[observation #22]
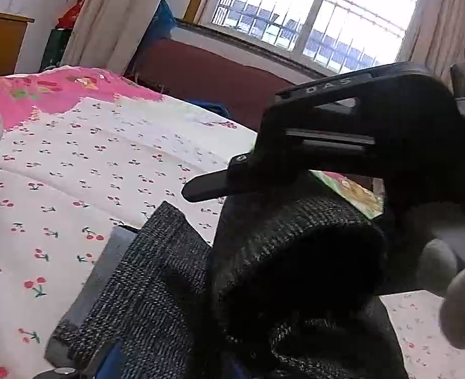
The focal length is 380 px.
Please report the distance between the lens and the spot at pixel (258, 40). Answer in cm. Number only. 234.1
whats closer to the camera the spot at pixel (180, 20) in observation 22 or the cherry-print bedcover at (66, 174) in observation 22 cherry-print bedcover at (66, 174) in observation 22
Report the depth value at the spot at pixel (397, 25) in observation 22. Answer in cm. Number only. 228.3
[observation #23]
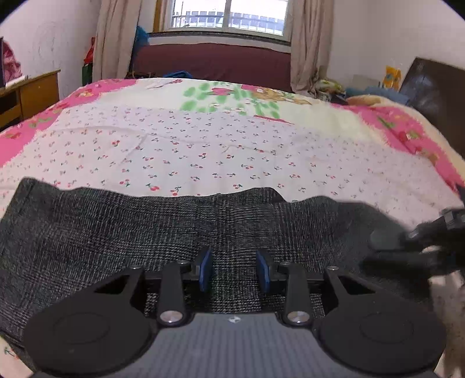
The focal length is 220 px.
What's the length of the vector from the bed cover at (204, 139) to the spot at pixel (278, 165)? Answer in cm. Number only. 15.1
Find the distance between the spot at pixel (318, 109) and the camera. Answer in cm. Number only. 78.8
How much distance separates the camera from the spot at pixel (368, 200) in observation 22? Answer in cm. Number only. 110.1
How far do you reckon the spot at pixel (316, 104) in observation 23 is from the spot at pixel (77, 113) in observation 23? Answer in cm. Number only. 94.6
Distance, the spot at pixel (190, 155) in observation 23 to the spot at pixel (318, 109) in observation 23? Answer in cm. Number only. 68.1
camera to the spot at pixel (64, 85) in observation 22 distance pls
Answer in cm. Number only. 90.9
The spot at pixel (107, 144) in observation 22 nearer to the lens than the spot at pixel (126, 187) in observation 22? no
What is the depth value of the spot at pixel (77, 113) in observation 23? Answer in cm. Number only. 40.9
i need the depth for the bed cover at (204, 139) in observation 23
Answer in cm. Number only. 40.2
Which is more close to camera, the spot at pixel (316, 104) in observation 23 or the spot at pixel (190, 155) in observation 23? spot at pixel (190, 155) in observation 23
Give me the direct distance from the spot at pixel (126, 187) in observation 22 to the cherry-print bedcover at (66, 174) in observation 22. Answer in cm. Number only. 6.5
